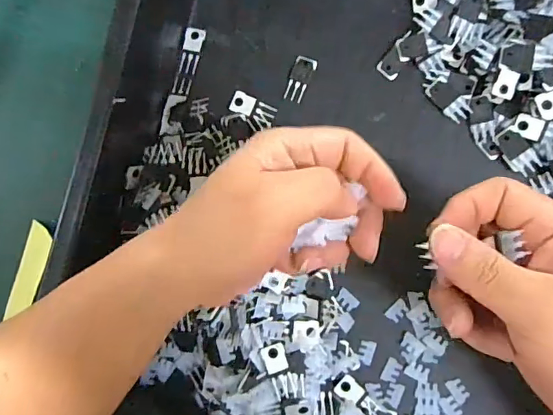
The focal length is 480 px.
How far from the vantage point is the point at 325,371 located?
0.326 m

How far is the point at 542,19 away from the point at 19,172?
1.374ft

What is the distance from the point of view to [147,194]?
1.076ft

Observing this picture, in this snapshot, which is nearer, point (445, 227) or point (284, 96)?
point (445, 227)

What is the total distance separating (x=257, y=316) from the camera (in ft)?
1.058

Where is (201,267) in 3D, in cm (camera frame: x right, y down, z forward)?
(-3.4, 2.8, 22.1)

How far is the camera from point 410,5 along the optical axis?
1.135ft

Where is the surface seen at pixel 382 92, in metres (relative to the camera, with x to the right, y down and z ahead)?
(0.078, -0.084, 0.350)

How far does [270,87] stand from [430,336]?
0.213 meters

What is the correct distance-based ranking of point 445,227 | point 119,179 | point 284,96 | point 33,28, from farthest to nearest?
1. point 33,28
2. point 284,96
3. point 119,179
4. point 445,227

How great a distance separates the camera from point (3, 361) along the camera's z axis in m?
0.234

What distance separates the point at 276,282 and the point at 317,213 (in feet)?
0.388

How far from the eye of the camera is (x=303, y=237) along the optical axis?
0.255 metres

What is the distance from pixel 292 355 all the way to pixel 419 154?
0.539 ft

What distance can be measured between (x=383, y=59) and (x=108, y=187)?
21.3cm

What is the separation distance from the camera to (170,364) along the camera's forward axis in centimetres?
35.6

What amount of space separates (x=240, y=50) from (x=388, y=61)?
0.362 ft

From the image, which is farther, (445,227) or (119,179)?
(119,179)

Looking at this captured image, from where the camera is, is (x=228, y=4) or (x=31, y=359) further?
(x=228, y=4)

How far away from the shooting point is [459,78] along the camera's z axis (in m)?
0.337

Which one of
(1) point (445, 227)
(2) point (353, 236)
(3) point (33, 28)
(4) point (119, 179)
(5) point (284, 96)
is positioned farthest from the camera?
(3) point (33, 28)

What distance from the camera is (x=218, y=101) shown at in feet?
1.183

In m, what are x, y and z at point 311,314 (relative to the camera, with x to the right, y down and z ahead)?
(0.024, 0.074, 0.330)
